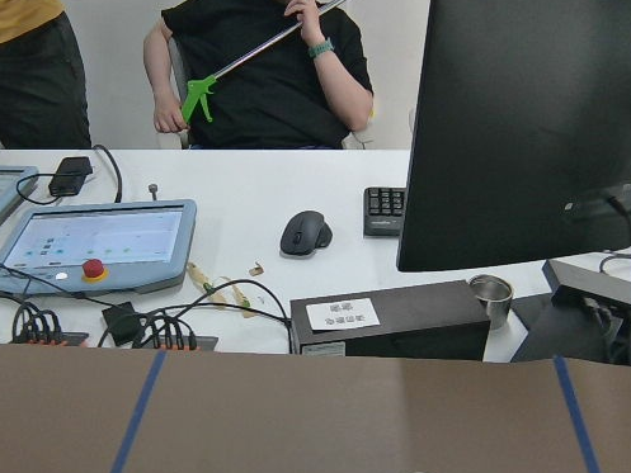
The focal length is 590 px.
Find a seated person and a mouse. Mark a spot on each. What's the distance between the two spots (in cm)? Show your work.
Seated person: pixel (272, 57), depth: about 154.7 cm
Mouse: pixel (307, 231), depth: about 91.2 cm
Gap in the image plane: about 49.9 cm
Depth gap = 154.7 - 91.2 = 63.5 cm
Distance = sqrt(gap in the image plane^2 + depth gap^2) = sqrt(49.9^2 + 63.5^2) = 80.8 cm
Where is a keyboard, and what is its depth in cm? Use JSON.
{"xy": [386, 209], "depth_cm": 97.5}
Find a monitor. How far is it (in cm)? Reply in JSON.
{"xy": [551, 100], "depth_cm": 53.3}
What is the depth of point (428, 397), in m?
0.55
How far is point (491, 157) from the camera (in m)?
0.56
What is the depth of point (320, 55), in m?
1.49
